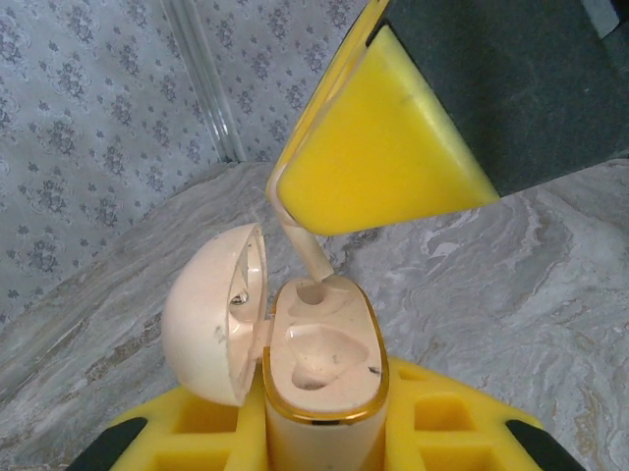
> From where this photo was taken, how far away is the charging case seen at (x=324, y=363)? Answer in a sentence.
In camera coordinates, the charging case seen at (x=324, y=363) has a depth of 7.1cm.
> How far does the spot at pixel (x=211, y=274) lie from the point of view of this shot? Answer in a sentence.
The range from the camera to the spot at pixel (x=211, y=274) is 6.9cm.
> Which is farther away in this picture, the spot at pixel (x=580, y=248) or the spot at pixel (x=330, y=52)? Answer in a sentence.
Depth comparison of the spot at pixel (x=580, y=248) and the spot at pixel (x=330, y=52): the farther is the spot at pixel (x=330, y=52).
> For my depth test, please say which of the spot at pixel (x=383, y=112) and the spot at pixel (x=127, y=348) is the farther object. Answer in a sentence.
Between the spot at pixel (x=383, y=112) and the spot at pixel (x=127, y=348), the more distant from the lens is the spot at pixel (x=127, y=348).
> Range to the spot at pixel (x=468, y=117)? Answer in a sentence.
The distance from the camera to the spot at pixel (x=468, y=117) is 6.3cm.
